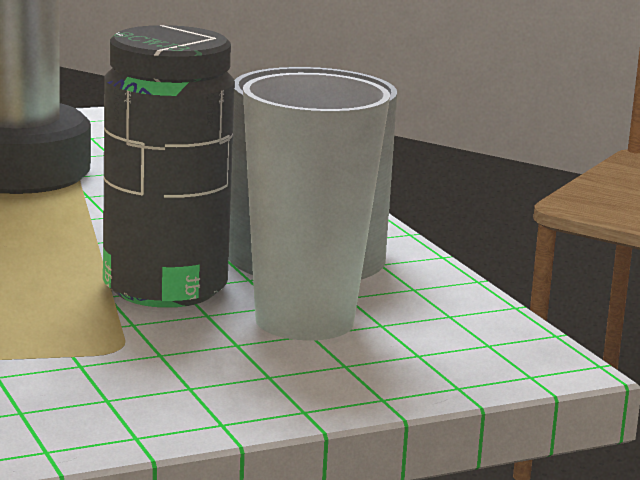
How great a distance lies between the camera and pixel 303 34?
15.128 ft

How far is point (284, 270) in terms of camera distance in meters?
0.777

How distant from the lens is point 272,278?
0.782 m

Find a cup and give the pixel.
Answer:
(311,197)

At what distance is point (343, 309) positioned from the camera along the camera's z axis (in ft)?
2.595

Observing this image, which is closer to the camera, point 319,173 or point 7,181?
point 319,173

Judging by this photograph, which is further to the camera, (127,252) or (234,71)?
(234,71)

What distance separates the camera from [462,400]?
0.736 m

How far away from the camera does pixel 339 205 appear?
76.4 cm

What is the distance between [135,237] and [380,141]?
0.128 meters

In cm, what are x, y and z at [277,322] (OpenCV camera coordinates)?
(-2.0, 3.9, 79.0)

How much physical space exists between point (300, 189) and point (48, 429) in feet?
0.522

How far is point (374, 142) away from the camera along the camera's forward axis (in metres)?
0.764

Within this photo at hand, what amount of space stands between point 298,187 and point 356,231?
0.038 m

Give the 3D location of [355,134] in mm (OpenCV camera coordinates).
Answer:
(16, -47, 752)

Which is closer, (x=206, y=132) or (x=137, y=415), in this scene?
(x=137, y=415)

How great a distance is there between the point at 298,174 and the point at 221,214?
71 mm

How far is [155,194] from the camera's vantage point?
2.600ft
